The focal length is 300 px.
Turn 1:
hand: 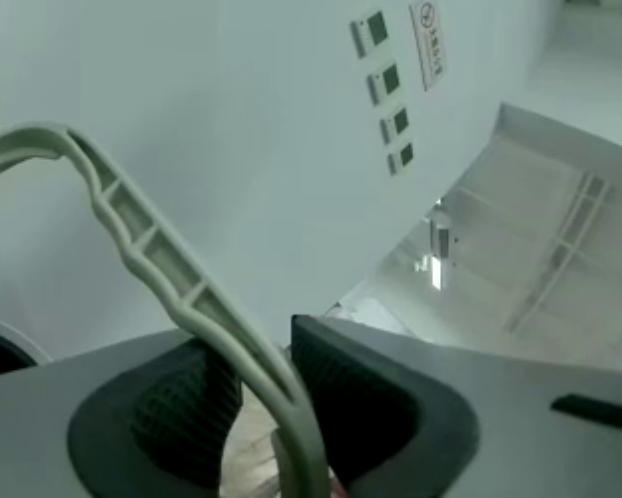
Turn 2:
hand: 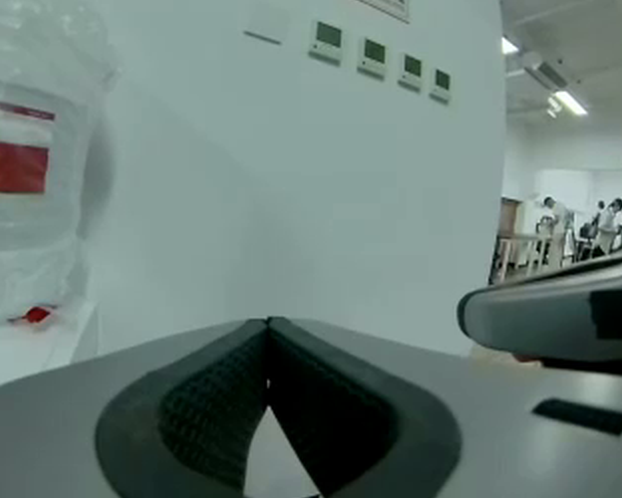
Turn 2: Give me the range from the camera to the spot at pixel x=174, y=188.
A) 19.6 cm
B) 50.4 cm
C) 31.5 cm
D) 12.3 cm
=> B)
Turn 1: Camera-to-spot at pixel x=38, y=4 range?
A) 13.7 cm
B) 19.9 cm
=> B)
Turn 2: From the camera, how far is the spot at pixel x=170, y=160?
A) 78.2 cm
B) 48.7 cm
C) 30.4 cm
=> B)
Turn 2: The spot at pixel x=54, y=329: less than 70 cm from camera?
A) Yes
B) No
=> A)
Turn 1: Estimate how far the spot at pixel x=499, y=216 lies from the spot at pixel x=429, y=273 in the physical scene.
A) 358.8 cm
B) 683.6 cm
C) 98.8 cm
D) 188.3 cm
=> D)
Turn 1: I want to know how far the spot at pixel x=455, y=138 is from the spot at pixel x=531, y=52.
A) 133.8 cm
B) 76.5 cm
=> B)
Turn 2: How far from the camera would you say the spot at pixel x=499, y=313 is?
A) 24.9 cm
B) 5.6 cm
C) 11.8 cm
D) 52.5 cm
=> C)
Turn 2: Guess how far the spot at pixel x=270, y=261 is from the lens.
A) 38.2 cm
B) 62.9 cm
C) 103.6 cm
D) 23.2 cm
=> B)
